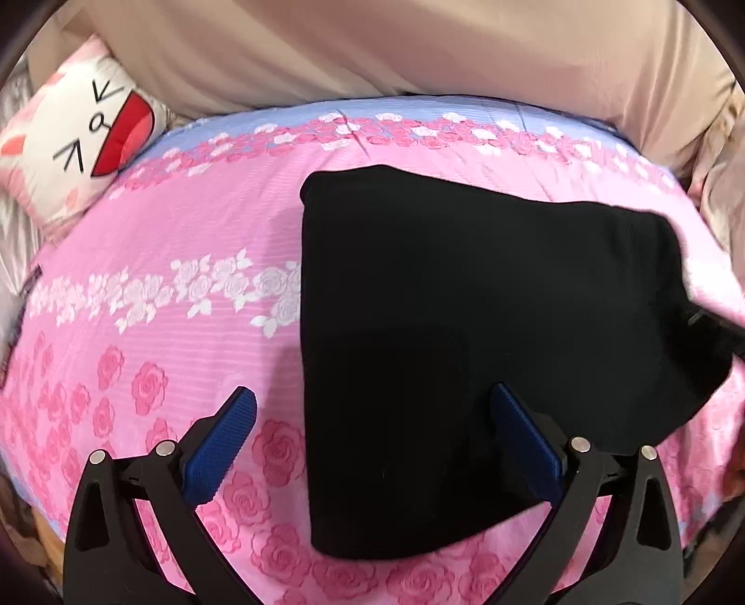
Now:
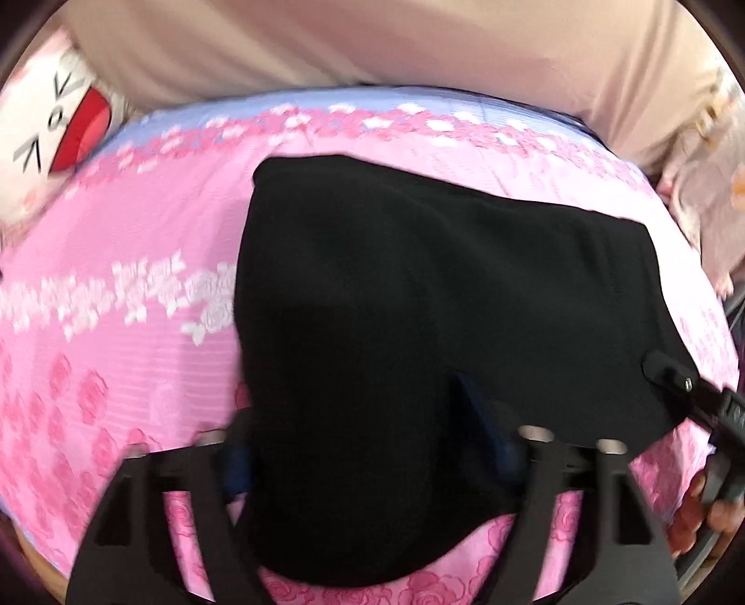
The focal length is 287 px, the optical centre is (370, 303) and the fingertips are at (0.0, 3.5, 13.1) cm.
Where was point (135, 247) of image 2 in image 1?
[193, 245]
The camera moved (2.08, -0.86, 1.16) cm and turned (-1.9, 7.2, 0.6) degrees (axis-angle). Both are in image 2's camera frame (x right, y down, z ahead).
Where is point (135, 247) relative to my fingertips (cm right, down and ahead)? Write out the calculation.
Match in image 1: (193, 245)
Lens distortion: too large to triangulate
Depth ≈ 18.5 cm
Right of the camera ≈ -20.7 cm
Down from the camera ≈ -4.9 cm
From the fingertips = (right, down, depth) - fingertips = (-20.7, -4.9, 18.5) - (0.0, 3.5, 13.1) = (-20.7, -8.4, 5.4) cm
If I closed now, would that point be between the fingertips? no
